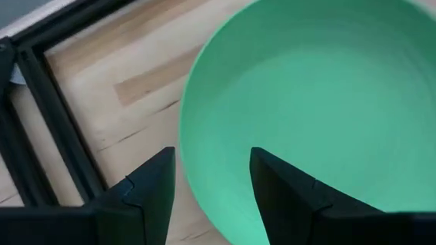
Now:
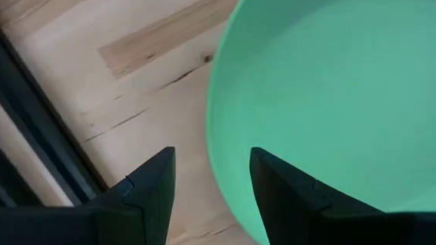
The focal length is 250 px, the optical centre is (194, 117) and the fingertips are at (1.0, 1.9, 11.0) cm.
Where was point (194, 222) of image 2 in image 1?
[175, 226]
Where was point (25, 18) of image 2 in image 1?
[70, 66]
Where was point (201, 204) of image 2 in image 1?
[182, 210]
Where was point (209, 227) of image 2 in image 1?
[188, 231]
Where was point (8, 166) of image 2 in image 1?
[39, 168]
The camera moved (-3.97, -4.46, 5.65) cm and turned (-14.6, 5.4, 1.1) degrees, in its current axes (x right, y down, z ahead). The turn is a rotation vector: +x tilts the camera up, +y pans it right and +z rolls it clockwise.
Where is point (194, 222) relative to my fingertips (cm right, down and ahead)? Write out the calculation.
In image 1: (175, 226)
Lens distortion: small
With the camera's turn undone = (175, 226) rotated by (14.6, -5.4, -1.1) degrees = (155, 158)
Parallax in y = 158 - 222 = -64 px
Pixels from centre = 158 - 117 = 41 px
Depth = (focal length × move down - pixels from centre × move ahead) / parallax = (250 × (-4.46) - 41 × 5.65) / (-64) = (-1115 - 231.65) / (-64) = -1346.65 / (-64) = 21.0 cm
Right of the camera = (x - centre x) × depth / focal length = (194 - 194) × 21.0 / 250 = 0.0 cm
Down from the camera = (y - centre y) × depth / focal length = (222 - 117) × 21.0 / 250 = 8.8 cm
Offset = (right, down, depth) - fingertips = (0.0, 8.8, 21.0) - (1.0, 1.9, 11.0) = (-1.0, 6.9, 10.0) cm
Between the fingers? no
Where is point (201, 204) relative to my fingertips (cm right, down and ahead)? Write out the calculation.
In image 1: (182, 210)
Lens distortion: small
With the camera's turn undone = (182, 210) rotated by (14.6, -5.4, -1.1) degrees = (161, 143)
Parallax in y = 143 - 204 = -61 px
Pixels from centre = 143 - 117 = 26 px
Depth = (focal length × move down - pixels from centre × move ahead) / parallax = (250 × (-4.46) - 26 × 5.65) / (-61) = (-1115 - 146.9) / (-61) = -1261.9 / (-61) = 20.7 cm
Right of the camera = (x - centre x) × depth / focal length = (201 - 194) × 20.7 / 250 = 0.6 cm
Down from the camera = (y - centre y) × depth / focal length = (204 - 117) × 20.7 / 250 = 7.2 cm
Offset = (right, down, depth) - fingertips = (0.6, 7.2, 20.7) - (1.0, 1.9, 11.0) = (-0.4, 5.3, 9.7) cm
Between the fingers? no
